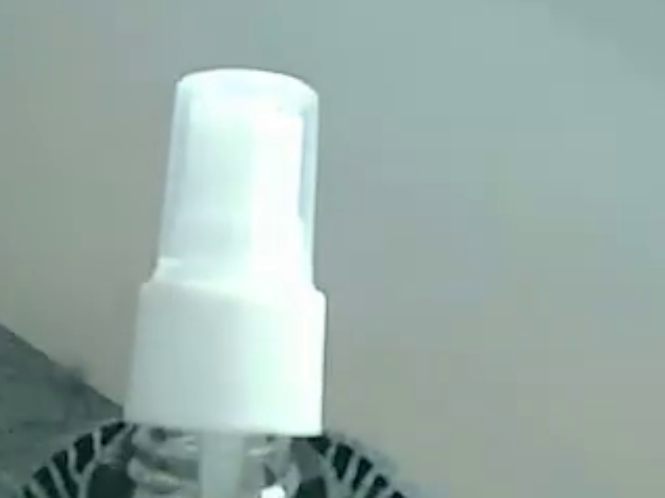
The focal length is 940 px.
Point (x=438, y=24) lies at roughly 11.9 inches from the camera.
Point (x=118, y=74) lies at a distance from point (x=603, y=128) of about 6.7 inches.
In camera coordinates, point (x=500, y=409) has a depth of 12.6 inches.
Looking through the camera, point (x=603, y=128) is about 11.5 inches away.
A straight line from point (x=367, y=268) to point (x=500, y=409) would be 2.5 inches long.
